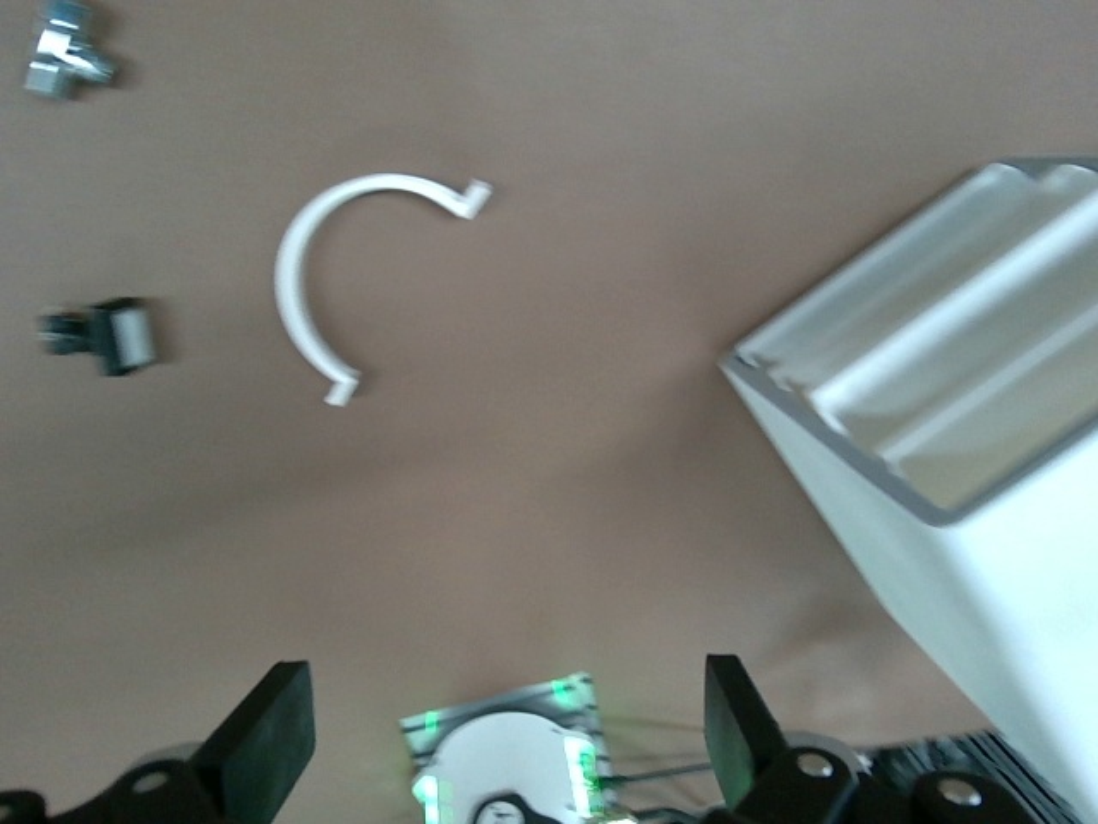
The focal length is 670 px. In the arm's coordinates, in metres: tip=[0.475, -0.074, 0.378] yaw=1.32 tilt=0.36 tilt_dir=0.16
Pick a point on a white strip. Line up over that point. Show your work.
White strip: pixel (467, 205)
Going straight down, the gripper lands at: (465, 304)
Error right in the picture: about 0.006 m
Error up in the picture: about 0.075 m
Picture right, in the arm's axes = (cos(yaw), sin(yaw)) = (cos(1.32), sin(1.32)) = (0.248, 0.969)
Picture up, in the arm's axes = (-sin(yaw), cos(yaw)) = (-0.969, 0.248)
Move = error right * picture right + error up * picture up = 0.006 * (0.248, 0.969) + 0.075 * (-0.969, 0.248) = (-0.071, 0.024) m
Goal = tip + move = (0.475, -0.074) + (-0.071, 0.024) = (0.404, -0.050) m
Length of the move = sqrt((-0.071)^2 + 0.024^2) = 0.075 m
Already lined up (within 0.02 m)? 0.075 >= 0.02, so no
